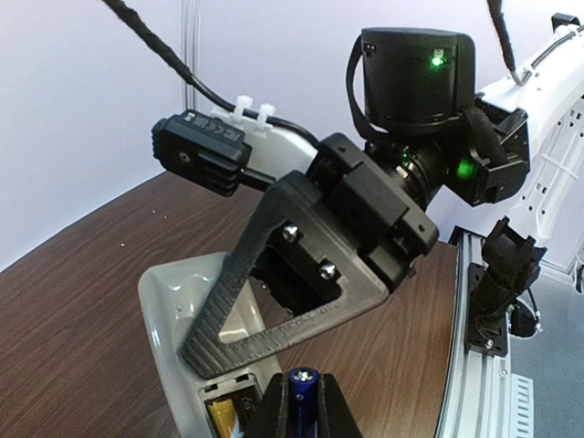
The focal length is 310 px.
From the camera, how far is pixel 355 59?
17.4 centimetres

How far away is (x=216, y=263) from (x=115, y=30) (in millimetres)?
664

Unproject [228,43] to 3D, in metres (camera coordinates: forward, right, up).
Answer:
(0.633, -0.170, 0.443)

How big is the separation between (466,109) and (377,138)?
64mm

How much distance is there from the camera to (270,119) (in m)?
0.151

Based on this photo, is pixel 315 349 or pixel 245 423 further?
pixel 315 349

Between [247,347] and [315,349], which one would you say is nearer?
[247,347]

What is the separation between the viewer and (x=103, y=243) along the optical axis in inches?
18.70

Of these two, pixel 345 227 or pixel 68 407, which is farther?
pixel 68 407

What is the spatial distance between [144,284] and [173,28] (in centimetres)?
76.3

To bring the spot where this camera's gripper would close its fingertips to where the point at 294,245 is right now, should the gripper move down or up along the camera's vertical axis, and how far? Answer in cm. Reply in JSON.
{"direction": "up", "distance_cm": 4.6}

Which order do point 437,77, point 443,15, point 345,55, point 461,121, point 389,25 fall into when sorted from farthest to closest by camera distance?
point 345,55 > point 389,25 > point 443,15 > point 461,121 > point 437,77

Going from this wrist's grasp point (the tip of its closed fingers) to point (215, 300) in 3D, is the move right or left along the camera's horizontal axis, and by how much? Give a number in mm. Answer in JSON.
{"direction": "left", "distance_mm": 33}

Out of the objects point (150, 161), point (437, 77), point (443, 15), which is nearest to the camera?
point (437, 77)

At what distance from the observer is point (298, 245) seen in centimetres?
12.0

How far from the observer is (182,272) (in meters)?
0.122

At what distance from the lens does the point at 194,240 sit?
509 millimetres

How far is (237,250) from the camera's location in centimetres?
11.8

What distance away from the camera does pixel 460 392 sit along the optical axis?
0.304 m

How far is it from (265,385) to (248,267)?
0.154 feet

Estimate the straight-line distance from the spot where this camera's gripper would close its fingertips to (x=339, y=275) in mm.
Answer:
45

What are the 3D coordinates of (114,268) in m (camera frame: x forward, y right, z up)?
(0.429, -0.296, -0.065)

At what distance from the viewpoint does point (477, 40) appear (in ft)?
1.362

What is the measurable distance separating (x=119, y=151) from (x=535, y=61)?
2.500 feet

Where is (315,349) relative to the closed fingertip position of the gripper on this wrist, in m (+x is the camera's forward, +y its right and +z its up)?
(0.263, 0.018, -0.094)

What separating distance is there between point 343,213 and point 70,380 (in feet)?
1.224

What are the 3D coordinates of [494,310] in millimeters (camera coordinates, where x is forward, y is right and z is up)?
(381, 287, -121)
